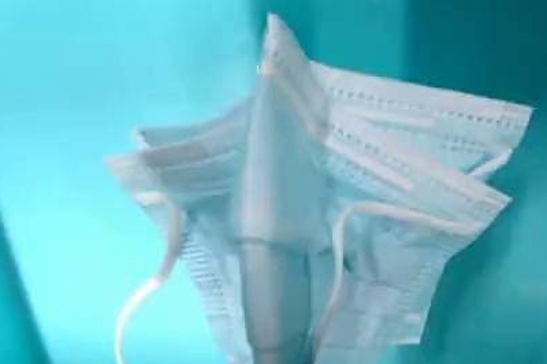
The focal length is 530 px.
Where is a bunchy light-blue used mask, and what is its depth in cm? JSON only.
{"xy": [316, 208], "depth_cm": 13.4}
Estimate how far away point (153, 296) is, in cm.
25.8
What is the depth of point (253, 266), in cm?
10.3
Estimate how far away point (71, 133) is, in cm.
22.4
